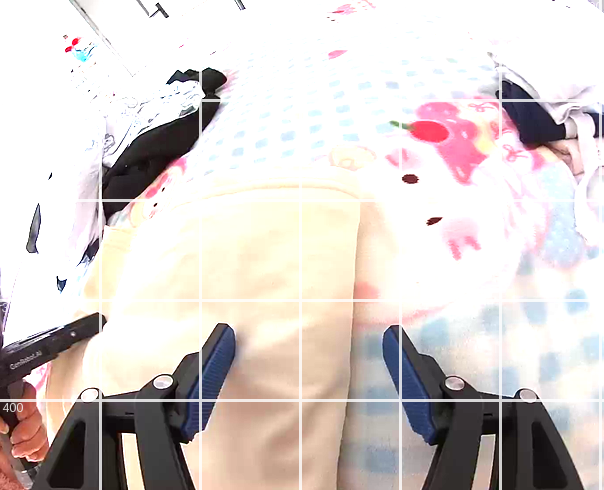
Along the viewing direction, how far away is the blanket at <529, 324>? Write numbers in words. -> Nine centimetres.
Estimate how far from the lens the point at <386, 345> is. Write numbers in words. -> Ten centimetres.
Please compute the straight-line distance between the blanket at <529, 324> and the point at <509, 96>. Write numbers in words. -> Twenty-one centimetres.
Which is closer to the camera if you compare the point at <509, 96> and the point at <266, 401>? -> The point at <266, 401>.
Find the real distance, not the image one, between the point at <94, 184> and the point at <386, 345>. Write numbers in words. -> Forty-four centimetres.
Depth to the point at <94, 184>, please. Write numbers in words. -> Thirty-two centimetres.
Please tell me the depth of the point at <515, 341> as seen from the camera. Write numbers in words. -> Nine centimetres.
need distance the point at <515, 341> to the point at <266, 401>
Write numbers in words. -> Twelve centimetres.
